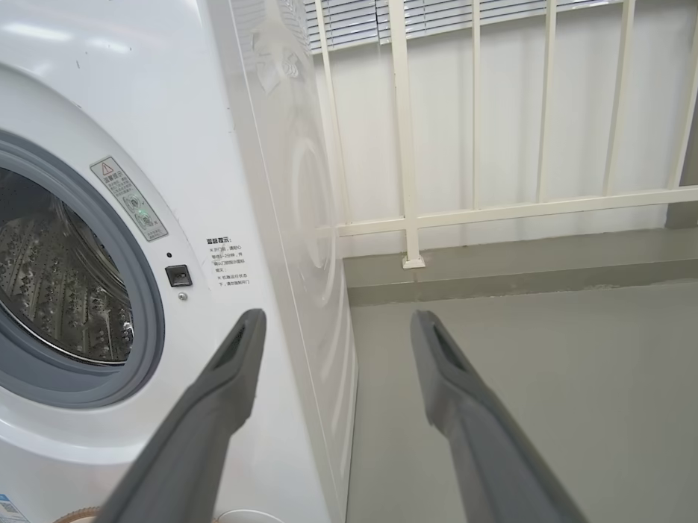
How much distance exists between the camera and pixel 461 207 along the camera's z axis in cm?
138.0

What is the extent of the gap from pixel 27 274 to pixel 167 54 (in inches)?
24.89

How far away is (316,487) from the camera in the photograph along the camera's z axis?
0.440 meters

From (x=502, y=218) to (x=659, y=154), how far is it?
0.535 m

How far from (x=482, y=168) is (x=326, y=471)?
1.152m

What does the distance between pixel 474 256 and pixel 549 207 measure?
286 millimetres

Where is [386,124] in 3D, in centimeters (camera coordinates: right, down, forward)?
(12.0, -46.3, 128.5)

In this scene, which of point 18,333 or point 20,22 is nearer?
point 20,22

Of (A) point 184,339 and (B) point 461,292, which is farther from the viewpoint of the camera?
(B) point 461,292

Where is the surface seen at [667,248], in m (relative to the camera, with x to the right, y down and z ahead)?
(1.034, -0.041, 1.231)

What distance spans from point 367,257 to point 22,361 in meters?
1.137

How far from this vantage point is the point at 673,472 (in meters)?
0.598

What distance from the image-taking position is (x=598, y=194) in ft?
4.259

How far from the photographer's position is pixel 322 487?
448 mm

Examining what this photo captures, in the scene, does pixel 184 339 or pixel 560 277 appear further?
pixel 560 277

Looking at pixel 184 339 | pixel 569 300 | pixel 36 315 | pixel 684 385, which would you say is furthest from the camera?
pixel 569 300

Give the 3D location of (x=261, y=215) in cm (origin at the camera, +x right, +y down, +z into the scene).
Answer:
(-8.1, -4.2, 33.2)

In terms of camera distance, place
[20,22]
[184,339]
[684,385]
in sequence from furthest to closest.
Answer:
[684,385] → [184,339] → [20,22]

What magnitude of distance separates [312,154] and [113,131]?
32.9 cm

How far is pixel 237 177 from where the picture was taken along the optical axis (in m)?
0.307

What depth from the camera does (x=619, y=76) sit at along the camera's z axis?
111.9 cm

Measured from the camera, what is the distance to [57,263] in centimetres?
71.3

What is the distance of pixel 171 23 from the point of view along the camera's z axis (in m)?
0.268
